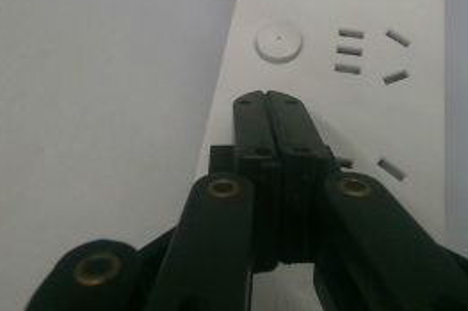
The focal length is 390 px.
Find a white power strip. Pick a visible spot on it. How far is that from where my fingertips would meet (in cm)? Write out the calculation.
Where the fingertips would meet: pixel (252, 130), depth ≈ 11.2 cm
White power strip: pixel (337, 38), depth ≈ 12.7 cm
Forward = object depth - fingertip depth = 12.7 - 11.2 = 1.5 cm
Right of the fingertips ≈ 2.9 cm
Down from the fingertips ≈ -2.9 cm
Total distance = √(forward² + right² + down²) = √(1.5² + 2.9² + (-2.9)²) = 4.4 cm
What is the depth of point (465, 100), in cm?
14.8
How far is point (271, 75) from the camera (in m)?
0.123
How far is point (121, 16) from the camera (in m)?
0.173
